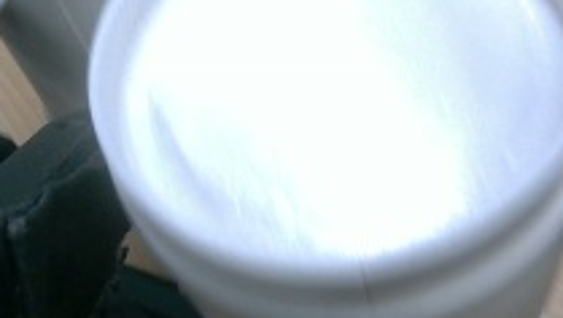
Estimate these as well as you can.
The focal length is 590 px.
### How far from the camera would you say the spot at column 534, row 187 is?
64 millimetres

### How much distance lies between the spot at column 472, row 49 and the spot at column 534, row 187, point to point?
18 millimetres

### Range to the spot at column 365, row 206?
66 millimetres

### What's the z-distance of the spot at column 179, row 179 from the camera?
70 millimetres

